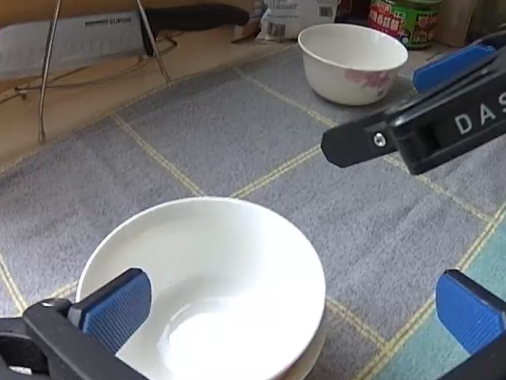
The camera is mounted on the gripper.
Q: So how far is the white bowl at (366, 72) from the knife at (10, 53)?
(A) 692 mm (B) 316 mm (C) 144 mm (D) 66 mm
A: (B)
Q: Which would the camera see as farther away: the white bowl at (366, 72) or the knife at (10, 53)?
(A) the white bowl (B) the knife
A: (A)
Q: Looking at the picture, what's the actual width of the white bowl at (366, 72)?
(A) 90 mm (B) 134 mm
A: (A)
